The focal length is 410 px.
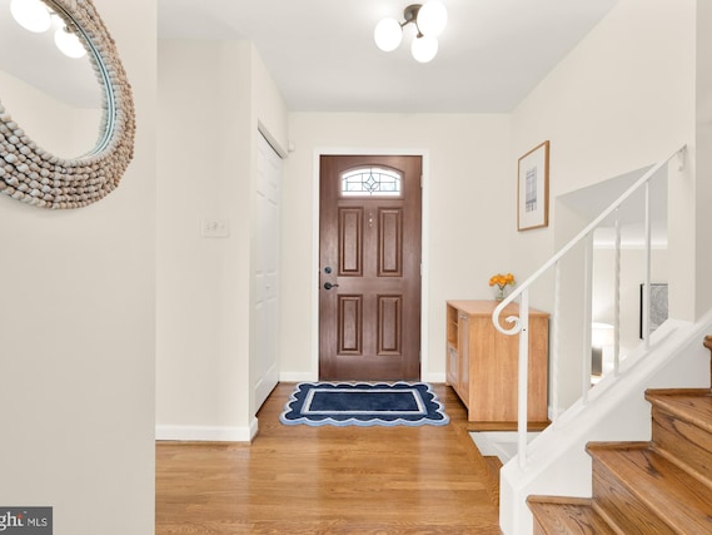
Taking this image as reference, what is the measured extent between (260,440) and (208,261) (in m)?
1.12

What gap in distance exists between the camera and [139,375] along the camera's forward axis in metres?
1.24

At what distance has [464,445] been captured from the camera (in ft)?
7.84

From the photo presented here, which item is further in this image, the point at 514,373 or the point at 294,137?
the point at 294,137

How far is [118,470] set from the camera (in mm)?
1142

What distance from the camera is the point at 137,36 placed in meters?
1.21

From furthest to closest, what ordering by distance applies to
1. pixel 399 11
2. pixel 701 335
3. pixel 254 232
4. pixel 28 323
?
pixel 254 232
pixel 399 11
pixel 701 335
pixel 28 323

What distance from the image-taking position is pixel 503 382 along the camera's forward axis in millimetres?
2743

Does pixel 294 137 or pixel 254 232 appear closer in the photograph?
pixel 254 232

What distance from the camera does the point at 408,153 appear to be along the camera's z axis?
12.0 ft

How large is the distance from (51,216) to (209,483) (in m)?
1.61

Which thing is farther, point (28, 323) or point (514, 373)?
point (514, 373)

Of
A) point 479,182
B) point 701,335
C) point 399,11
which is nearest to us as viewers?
point 701,335

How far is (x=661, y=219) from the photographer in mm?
2450

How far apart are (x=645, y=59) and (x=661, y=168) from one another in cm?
56

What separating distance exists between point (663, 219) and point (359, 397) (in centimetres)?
236

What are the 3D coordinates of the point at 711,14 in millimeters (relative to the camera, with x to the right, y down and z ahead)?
(1367, -972, 1559)

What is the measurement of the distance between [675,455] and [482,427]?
1.34 meters

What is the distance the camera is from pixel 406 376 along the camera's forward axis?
373cm

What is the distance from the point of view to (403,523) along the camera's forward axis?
170 centimetres

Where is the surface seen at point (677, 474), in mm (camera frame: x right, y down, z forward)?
(1042, 669, 1316)

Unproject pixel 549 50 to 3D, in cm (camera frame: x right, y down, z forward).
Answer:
(122, -136, 258)

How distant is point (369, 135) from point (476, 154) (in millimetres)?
956
